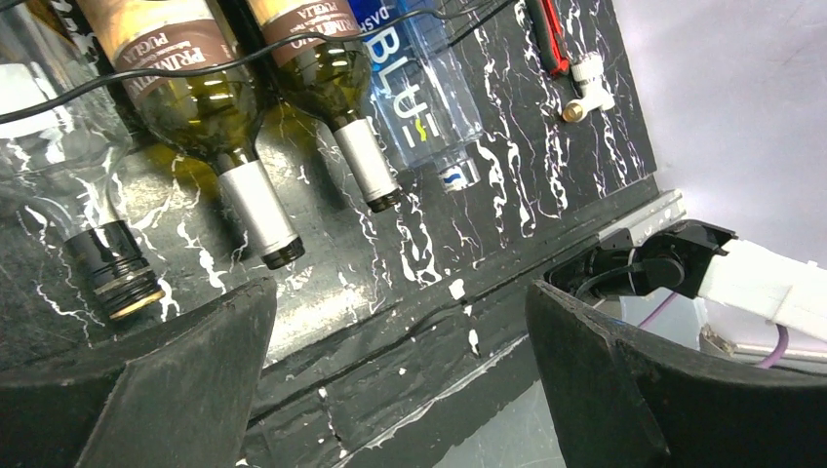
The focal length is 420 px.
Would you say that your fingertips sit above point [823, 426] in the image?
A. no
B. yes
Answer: B
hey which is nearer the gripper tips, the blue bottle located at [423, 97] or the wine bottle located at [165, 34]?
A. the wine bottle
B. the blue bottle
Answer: A
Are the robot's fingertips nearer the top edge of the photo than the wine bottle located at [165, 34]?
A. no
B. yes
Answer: A
